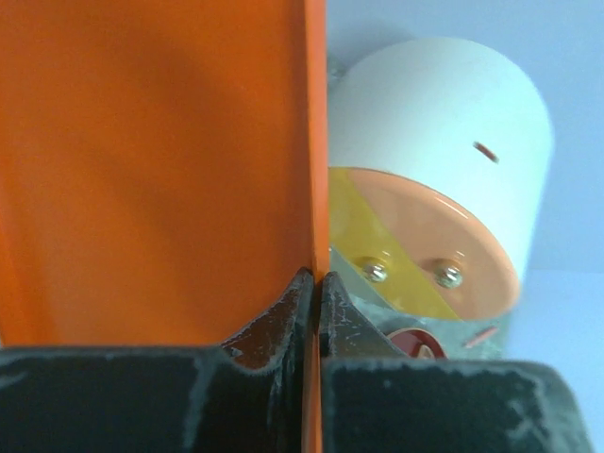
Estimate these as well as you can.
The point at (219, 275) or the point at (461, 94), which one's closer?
point at (219, 275)
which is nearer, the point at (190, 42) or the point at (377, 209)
point at (190, 42)
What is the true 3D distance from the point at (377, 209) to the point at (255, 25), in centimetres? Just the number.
18.6
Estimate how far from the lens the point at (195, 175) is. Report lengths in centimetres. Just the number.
17.2
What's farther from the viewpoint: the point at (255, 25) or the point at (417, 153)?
point at (417, 153)
